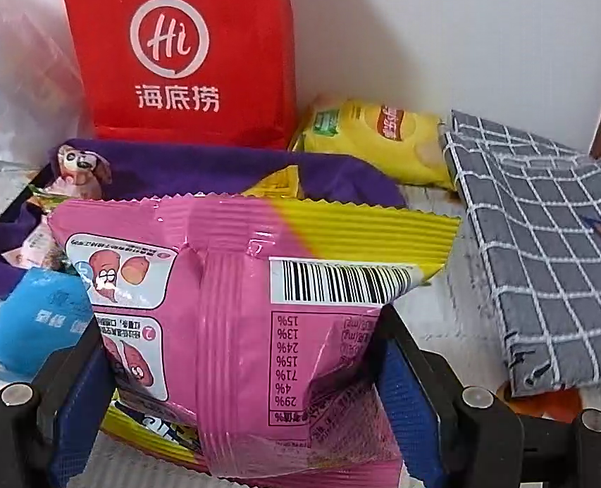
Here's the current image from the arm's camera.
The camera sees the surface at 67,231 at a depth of 0.10 m.
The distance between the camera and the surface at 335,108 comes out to 0.47 m.
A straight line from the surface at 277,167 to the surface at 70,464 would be 0.39 m long.
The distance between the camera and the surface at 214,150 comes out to 0.44 m.
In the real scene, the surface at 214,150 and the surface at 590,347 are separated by 0.39 m, point to point.
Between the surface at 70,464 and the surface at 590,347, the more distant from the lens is the surface at 590,347.
